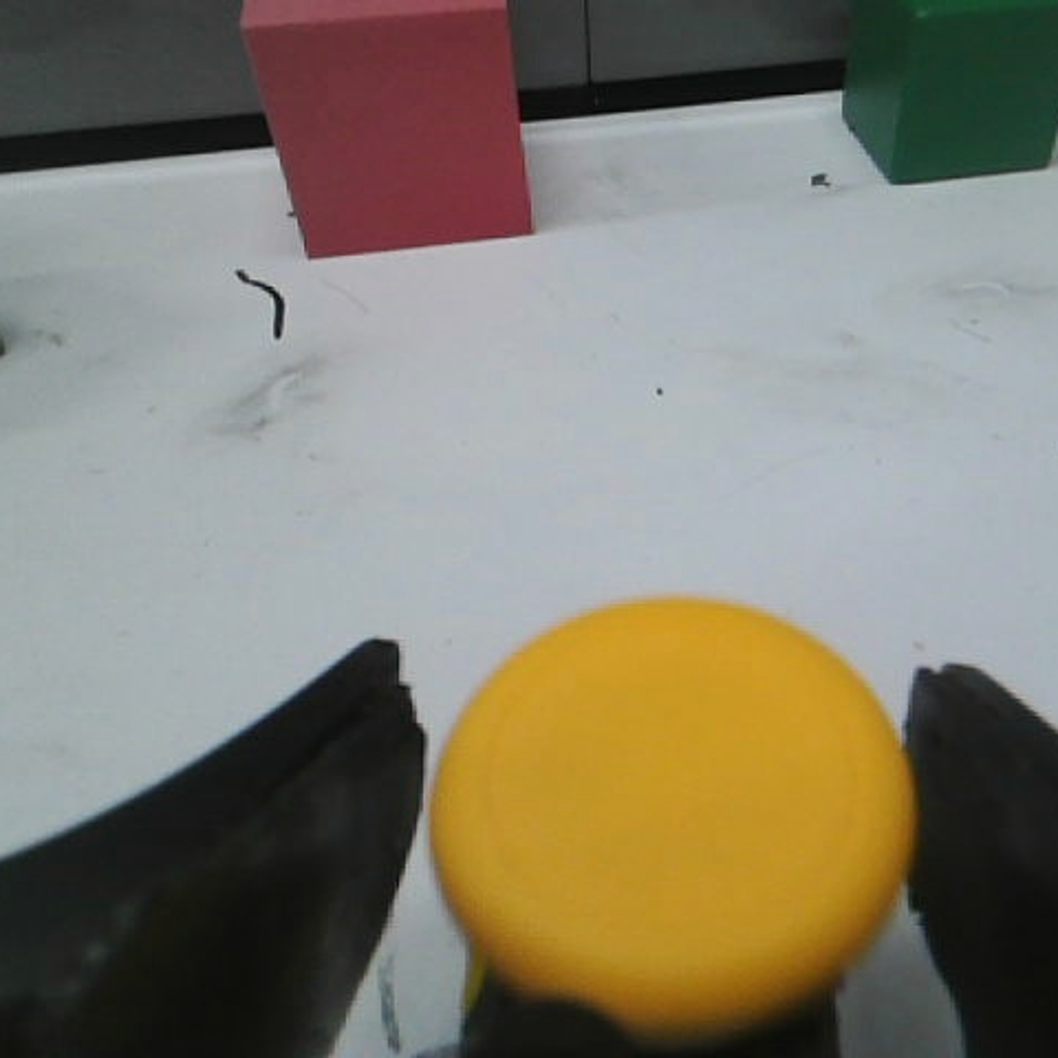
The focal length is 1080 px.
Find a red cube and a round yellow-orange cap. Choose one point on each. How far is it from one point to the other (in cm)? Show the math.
Red cube: pixel (389, 98), depth ≈ 25.8 cm
Round yellow-orange cap: pixel (673, 803), depth ≈ 7.6 cm
Difference across the image ≈ 13.3 cm
Depth difference = 25.8 - 7.6 = 18.2 cm
Total distance = √(difference across the image² + depth difference²) = √(13.3² + 18.2²) = 22.5 cm
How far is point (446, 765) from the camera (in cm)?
8.3
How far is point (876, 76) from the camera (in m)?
0.307
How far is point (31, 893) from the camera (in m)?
0.067
